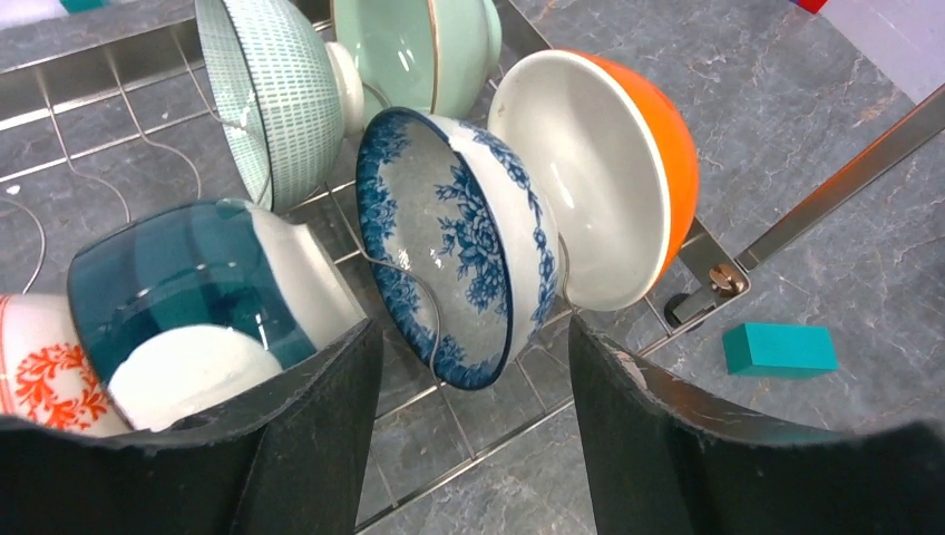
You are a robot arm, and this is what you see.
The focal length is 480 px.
Is the orange bowl @ [661, 114] further left than the gripper is? Answer yes or no.
Answer:
No
I need the approach-axis distance from the fingertips to the orange bowl @ [661, 114]. Tell me briefly.
Answer:
About 7.6 centimetres, forward only.
Relative to my gripper, is the pale green bowl @ [388, 33] on the left or the right? Tell me briefly.
Answer:
Pretty sure it's left.
State whether the teal block @ [786, 351] appears left or right of the gripper. Tell me briefly.
Answer:
Going by the photo, right.
how far is the teal block @ [786, 351] in front of gripper along the direction its pointing
Tell me briefly.
Answer:
Still 5.2 centimetres.
